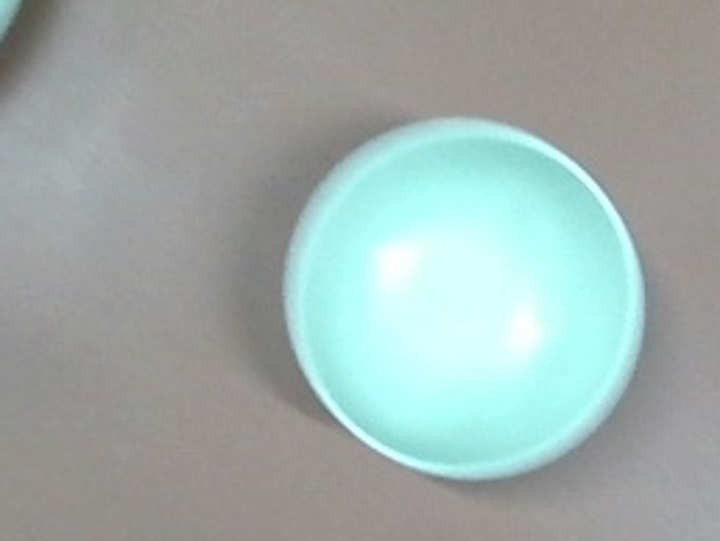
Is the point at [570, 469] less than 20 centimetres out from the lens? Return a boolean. False
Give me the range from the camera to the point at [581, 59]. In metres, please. 0.478 metres, roughly.
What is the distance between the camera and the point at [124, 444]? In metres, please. The point at [124, 444] sits about 0.457 metres away.
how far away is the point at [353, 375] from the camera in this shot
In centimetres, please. It's roughly 43.3 centimetres from the lens.
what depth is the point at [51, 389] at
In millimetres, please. Its depth is about 459 millimetres.
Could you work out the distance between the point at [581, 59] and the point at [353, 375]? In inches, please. It comes to 6.8 inches.
